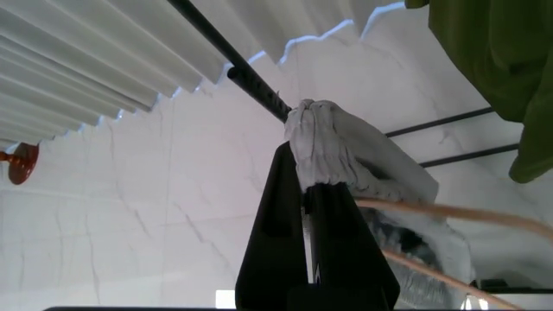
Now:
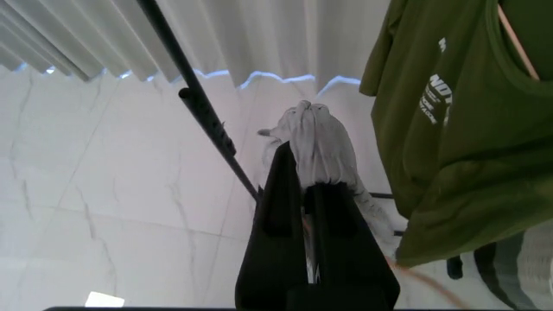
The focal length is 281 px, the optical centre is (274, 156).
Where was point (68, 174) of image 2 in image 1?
[164, 194]
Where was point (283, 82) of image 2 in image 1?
[321, 39]
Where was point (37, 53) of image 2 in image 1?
[105, 103]
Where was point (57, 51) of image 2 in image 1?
[118, 95]
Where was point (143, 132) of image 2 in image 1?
[209, 138]
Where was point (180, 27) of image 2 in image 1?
hidden
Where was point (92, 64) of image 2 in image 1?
[147, 94]
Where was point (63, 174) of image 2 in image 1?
[160, 196]
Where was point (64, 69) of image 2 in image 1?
[129, 108]
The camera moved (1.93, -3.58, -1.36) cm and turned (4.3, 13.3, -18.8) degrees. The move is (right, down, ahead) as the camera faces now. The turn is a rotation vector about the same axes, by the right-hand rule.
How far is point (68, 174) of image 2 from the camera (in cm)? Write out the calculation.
Match in image 1: (164, 194)
Lens distortion: small
Corrected for the turn = (164, 194) rotated by (-4.3, -13.3, 18.8) degrees = (68, 167)
Shift in y = 167 - 174 = -7 px, too small to triangulate
Estimated depth ≈ 138.5 cm
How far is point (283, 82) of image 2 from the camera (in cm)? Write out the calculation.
Match in image 1: (321, 39)
Lens distortion: small
Corrected for the turn = (321, 39) rotated by (-4.3, -13.3, 18.8) degrees = (286, 75)
Shift in y = 75 - 82 = -7 px, too small to triangulate
Estimated depth ≈ 146.7 cm
